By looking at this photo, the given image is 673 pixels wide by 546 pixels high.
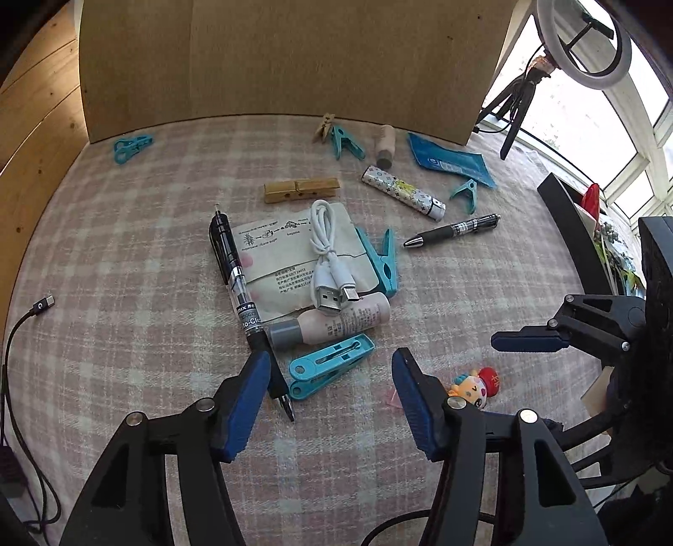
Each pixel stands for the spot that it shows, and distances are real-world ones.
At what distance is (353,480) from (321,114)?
0.35 m

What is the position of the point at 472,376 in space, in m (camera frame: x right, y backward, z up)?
(0.093, -0.146, -0.061)

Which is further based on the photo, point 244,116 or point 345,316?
point 244,116

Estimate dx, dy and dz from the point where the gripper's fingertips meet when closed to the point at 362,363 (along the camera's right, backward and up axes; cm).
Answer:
(1.8, -2.2, -1.3)

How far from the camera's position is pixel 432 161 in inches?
10.19

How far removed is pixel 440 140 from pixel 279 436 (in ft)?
1.25

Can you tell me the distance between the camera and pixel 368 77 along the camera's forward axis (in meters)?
0.23

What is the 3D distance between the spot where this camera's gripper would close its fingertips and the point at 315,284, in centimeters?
3.7

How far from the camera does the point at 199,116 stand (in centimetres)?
23.1

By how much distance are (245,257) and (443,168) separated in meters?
0.24

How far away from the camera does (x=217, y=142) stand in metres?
0.22

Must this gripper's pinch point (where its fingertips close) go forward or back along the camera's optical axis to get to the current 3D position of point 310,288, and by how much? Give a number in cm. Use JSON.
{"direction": "forward", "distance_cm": 2.3}

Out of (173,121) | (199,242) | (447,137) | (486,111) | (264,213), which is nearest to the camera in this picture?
(199,242)

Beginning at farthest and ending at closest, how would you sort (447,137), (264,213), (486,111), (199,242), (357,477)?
1. (486,111)
2. (447,137)
3. (264,213)
4. (199,242)
5. (357,477)

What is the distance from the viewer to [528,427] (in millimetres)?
54

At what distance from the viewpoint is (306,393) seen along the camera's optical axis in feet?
0.44

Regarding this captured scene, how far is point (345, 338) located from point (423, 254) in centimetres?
9.8

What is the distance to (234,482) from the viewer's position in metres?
0.11

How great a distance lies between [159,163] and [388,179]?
224 millimetres

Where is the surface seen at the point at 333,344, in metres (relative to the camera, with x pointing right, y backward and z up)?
(0.000, -0.147, -0.034)

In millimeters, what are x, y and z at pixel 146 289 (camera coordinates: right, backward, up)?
(-127, -143, -3)

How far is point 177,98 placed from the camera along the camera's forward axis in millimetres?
201

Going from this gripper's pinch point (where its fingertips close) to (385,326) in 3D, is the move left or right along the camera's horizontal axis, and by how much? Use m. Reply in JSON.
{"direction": "right", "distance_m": 0.034}

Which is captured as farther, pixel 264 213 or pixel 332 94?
pixel 332 94

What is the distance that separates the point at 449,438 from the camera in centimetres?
6.1

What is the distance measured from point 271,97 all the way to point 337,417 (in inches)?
12.42

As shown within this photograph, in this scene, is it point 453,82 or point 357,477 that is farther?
point 453,82
